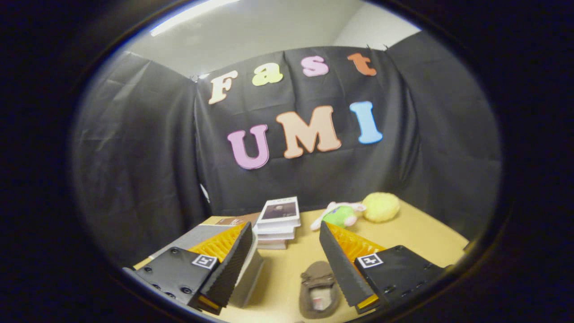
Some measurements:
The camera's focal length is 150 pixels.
Give me the depth of point x=381, y=163.
a) 417.7 cm b) 139.3 cm c) 80.5 cm d) 241.2 cm
c
Give me the depth of point x=220, y=207.
a) 107.0 cm b) 61.3 cm
a
Give me the depth of point x=368, y=129.
a) 82.6 cm b) 339.1 cm c) 167.3 cm d) 40.7 cm
a
Give me the depth of point x=219, y=145.
a) 101.2 cm b) 68.7 cm
a
Give me the depth of point x=296, y=149.
a) 59.2 cm b) 37.9 cm c) 92.5 cm d) 24.3 cm
c
Give me the depth of point x=216, y=156.
a) 372.4 cm b) 195.1 cm c) 102.3 cm d) 710.7 cm
c
Range to point x=189, y=151?
a) 92.8 cm b) 53.5 cm
a
